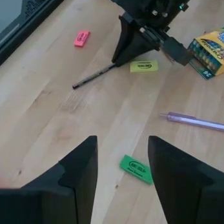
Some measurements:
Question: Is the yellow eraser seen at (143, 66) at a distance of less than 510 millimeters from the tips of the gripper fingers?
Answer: Yes.

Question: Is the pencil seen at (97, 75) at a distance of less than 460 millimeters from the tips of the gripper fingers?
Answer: Yes.

